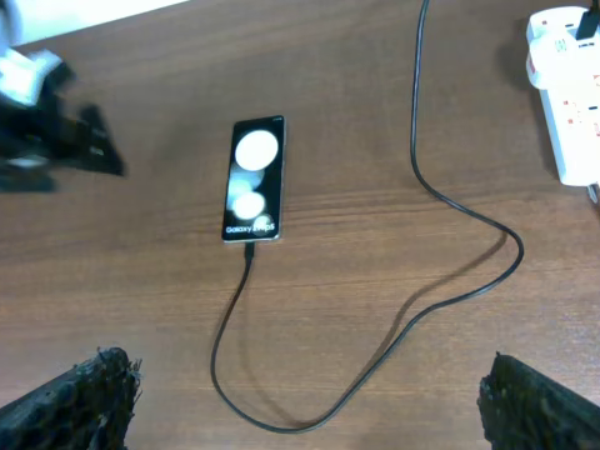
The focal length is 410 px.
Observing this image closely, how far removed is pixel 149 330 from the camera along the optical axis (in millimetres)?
468

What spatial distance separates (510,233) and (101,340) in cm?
46.6

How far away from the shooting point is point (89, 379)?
0.256ft

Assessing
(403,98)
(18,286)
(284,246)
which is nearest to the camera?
(284,246)

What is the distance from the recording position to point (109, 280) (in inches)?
19.97

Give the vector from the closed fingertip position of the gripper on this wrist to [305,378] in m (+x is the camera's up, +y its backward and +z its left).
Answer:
(-0.117, -0.306, -0.003)

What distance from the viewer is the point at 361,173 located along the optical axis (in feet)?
1.53

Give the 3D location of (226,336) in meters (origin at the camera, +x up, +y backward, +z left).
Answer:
(-0.120, -0.440, 0.078)

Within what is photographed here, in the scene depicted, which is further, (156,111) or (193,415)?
(156,111)

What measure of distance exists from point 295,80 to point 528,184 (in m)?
0.32

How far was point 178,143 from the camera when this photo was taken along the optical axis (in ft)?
1.84

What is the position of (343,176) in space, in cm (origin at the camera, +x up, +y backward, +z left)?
(5.6, -47.2, -5.1)

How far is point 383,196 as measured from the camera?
44.9 centimetres

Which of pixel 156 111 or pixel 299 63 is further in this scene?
pixel 156 111

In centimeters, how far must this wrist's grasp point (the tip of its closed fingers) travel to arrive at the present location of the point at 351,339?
32.1

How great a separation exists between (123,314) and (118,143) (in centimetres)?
25.6

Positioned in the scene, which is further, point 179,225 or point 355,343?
point 179,225

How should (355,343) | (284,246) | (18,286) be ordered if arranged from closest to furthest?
(355,343) → (284,246) → (18,286)

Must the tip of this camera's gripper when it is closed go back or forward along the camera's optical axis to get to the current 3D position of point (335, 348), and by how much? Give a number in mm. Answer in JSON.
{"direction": "forward", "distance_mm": 309}

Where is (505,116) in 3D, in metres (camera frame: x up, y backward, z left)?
(0.121, -0.444, -0.230)

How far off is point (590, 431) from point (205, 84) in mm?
607

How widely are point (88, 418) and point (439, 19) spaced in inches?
22.87

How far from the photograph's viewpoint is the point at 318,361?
1.325 feet

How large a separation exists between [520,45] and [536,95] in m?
0.07

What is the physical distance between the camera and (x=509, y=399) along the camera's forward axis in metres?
0.08

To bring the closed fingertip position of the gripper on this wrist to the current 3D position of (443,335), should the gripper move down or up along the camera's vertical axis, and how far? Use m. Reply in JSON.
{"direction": "down", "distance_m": 0.071}

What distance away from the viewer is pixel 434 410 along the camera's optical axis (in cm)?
36.0
